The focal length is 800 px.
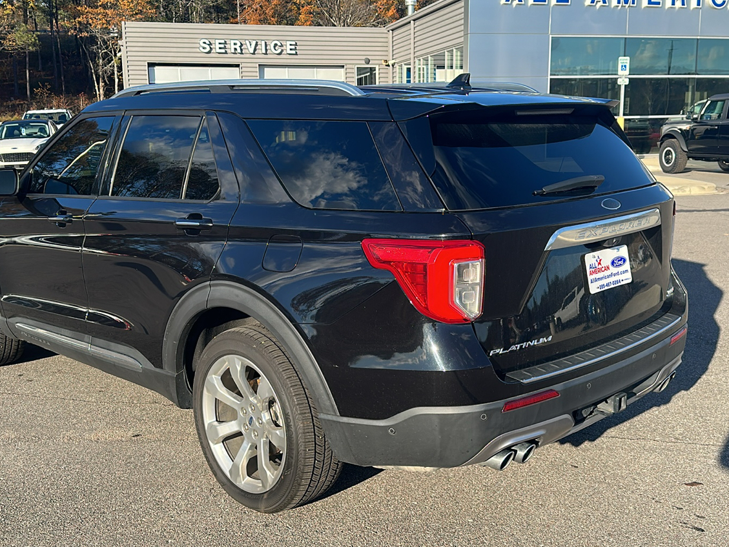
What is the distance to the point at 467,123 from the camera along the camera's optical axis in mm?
3136

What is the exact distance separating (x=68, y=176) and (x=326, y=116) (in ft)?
6.42

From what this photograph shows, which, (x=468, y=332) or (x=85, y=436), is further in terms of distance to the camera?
(x=85, y=436)

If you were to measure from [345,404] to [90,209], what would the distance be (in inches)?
76.4

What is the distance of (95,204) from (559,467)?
8.72 ft

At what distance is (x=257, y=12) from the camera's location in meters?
64.1

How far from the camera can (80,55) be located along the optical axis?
7499cm

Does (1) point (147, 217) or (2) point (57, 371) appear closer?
(1) point (147, 217)

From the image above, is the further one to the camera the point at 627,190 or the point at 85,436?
the point at 85,436

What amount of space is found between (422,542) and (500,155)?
156 cm

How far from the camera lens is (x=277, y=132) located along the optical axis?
3381 mm

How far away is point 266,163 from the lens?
3.35 m

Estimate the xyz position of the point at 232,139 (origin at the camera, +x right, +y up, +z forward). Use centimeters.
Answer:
(-58, 58, 351)

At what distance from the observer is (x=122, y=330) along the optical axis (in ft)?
13.1

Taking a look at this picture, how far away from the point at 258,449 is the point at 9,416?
1.94m

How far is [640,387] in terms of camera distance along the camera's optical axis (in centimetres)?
346

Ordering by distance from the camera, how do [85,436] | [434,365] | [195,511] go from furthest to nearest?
[85,436]
[195,511]
[434,365]

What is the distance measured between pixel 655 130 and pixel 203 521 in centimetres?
2647

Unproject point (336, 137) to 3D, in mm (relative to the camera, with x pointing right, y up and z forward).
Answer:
(-113, 542, 3193)

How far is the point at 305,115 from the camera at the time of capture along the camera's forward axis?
10.9ft

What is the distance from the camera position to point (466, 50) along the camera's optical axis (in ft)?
83.9

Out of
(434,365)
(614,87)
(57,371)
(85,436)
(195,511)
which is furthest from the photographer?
(614,87)

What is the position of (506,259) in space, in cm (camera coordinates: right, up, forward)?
(51, 5, 289)
